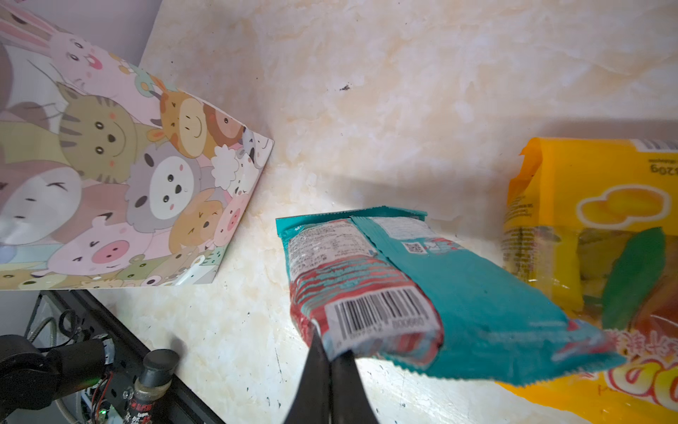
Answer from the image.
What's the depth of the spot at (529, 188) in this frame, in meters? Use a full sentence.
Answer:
The estimated depth of the spot at (529, 188) from the camera is 0.164 meters.
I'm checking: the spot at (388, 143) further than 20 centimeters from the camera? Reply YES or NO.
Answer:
YES.
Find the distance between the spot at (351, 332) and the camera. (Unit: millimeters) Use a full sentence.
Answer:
The spot at (351, 332) lies at roughly 77 millimeters from the camera.
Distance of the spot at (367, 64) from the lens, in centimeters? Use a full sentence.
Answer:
The distance from the camera to the spot at (367, 64) is 29.8 centimeters.
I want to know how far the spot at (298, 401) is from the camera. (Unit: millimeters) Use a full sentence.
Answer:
From where the picture was taken, the spot at (298, 401) is about 60 millimeters away.
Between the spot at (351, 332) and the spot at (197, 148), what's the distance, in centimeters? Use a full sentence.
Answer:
The spot at (351, 332) and the spot at (197, 148) are 21.6 centimeters apart.
